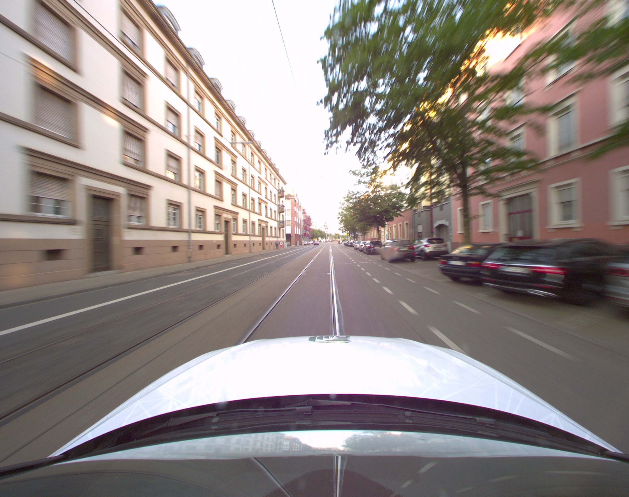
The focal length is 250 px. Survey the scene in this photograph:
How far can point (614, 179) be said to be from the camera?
29.1 feet

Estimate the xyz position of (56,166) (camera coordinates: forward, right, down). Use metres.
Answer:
(10.16, -9.90, -3.13)

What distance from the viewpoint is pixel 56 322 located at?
17.9 feet

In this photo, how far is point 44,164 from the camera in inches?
384

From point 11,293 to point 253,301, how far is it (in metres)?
7.99

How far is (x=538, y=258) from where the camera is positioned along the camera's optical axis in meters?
5.50

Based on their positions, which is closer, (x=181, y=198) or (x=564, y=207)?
(x=564, y=207)

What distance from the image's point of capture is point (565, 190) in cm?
1101

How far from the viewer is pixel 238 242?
97.1ft

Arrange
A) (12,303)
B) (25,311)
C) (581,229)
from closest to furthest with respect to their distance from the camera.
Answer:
(25,311) < (12,303) < (581,229)

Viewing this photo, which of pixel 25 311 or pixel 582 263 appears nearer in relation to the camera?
pixel 582 263

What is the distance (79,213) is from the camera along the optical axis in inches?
435

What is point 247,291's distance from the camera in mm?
8002

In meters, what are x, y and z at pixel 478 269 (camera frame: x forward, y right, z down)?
(7.55, 5.02, 0.64)

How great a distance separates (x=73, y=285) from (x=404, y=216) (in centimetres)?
2874

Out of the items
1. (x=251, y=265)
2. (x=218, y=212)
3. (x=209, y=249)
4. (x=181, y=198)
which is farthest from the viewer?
(x=218, y=212)

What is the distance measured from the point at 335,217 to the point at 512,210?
4908 centimetres

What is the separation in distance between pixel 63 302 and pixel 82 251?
4.92 m

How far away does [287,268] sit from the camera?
14.4 meters

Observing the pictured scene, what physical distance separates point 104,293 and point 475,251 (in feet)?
40.1

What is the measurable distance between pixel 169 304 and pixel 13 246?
272 inches

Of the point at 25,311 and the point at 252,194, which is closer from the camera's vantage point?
the point at 25,311

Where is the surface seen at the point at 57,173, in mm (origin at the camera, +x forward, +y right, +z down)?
(10204, -9899, -2866)
